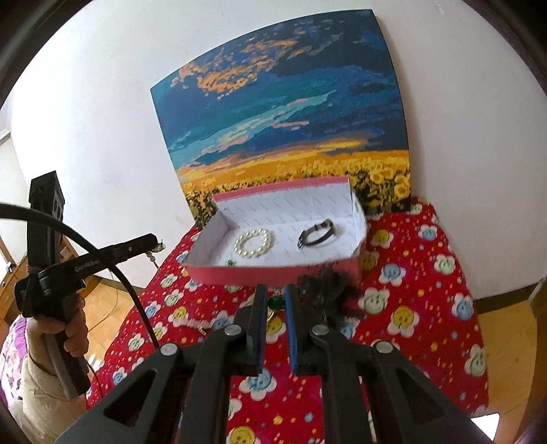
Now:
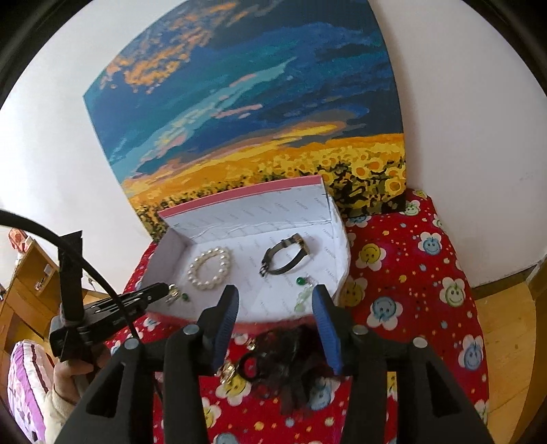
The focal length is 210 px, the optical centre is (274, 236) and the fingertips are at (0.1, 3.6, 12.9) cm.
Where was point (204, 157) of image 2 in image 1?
[259, 156]
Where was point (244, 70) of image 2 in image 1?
[298, 95]
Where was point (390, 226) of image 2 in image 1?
[398, 220]
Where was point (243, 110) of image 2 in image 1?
[295, 124]
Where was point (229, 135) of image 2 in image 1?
[282, 141]
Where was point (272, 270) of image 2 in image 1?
[307, 243]
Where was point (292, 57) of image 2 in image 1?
[333, 90]
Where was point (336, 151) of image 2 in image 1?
[359, 161]
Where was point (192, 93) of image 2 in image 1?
[256, 105]
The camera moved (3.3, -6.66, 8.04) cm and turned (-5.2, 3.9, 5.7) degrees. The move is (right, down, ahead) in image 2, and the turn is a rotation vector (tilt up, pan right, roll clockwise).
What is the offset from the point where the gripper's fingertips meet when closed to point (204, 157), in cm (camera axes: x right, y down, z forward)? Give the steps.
Same point in image 1: (259, 156)
Lens distortion: too large to triangulate
Depth ≈ 28.1 cm
Right of the camera ≈ -10.2 cm
Down from the camera ≈ -11.6 cm
Offset = (right, down, depth) - fingertips = (-10.2, -11.6, 28.1) - (0.1, 3.6, 12.9) = (-10.3, -15.2, 15.2) cm
Would closing now pinch that exact spot? no
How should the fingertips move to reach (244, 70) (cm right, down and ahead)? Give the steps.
Same point in image 1: (298, 95)
Lens distortion: too large to triangulate
Depth ≈ 19.4 cm
Right of the camera ≈ -3.7 cm
Down from the camera ≈ -20.1 cm
Offset = (right, down, depth) - fingertips = (-3.7, -20.1, 19.4) - (0.1, 3.6, 12.9) = (-3.8, -23.7, 6.5) cm
Would closing now pinch that exact spot? no
